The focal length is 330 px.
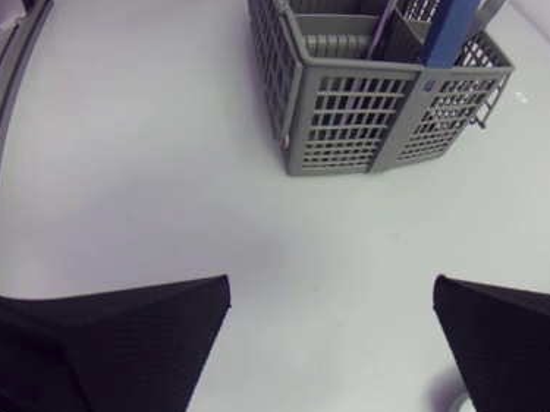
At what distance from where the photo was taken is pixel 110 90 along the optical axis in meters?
0.298

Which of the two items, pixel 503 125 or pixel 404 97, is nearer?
pixel 404 97

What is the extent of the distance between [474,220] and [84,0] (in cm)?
60.5

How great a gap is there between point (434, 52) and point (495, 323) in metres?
0.138

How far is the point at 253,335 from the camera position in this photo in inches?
8.07

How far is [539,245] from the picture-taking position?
0.236m

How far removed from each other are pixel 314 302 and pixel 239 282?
52mm

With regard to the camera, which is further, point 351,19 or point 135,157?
point 135,157

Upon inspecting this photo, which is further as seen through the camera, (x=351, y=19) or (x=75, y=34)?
(x=75, y=34)

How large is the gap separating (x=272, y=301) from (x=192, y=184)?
10.7 centimetres

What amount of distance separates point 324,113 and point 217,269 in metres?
0.124

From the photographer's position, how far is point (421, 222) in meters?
0.245

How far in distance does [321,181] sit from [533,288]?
20.8 centimetres

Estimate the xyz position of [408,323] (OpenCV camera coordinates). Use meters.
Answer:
(0.090, 0.083, 0.209)

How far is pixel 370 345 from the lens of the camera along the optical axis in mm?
202

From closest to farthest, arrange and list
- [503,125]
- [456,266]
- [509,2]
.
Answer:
[456,266] → [503,125] → [509,2]

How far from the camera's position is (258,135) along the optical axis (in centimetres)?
27.5

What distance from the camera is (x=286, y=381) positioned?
19.2cm

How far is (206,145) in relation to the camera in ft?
0.883

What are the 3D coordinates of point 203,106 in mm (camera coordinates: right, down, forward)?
(-67, -89, 288)

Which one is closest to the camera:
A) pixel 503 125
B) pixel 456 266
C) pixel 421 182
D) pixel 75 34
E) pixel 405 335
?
pixel 405 335

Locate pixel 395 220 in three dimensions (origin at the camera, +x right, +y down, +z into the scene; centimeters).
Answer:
(9.2, 1.2, 24.5)

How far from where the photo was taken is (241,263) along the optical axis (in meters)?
0.226
